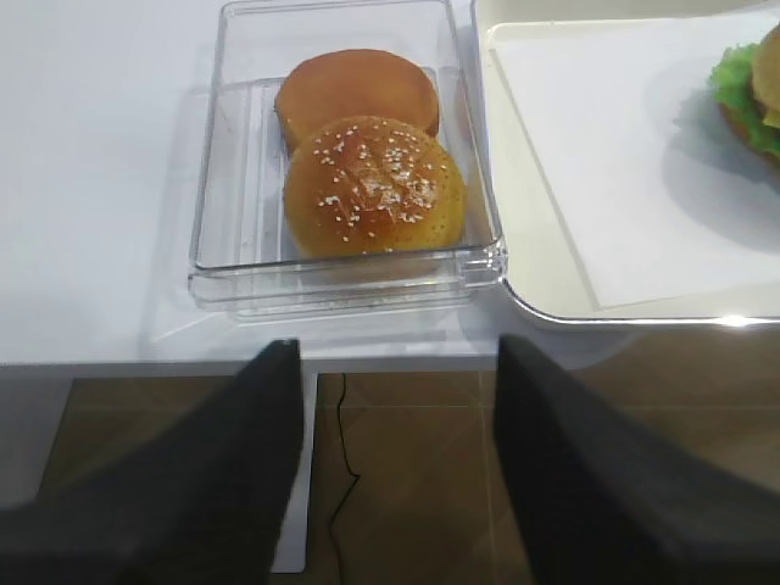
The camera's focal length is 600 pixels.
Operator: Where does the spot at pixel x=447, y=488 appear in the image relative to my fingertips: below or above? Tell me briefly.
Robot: The spot at pixel x=447, y=488 appears below the fingertips in the image.
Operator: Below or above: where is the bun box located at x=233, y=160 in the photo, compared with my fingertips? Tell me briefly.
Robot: In the photo, the bun box located at x=233, y=160 is above the fingertips.
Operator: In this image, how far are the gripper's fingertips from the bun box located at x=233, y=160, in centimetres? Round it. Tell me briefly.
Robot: Roughly 26 cm.
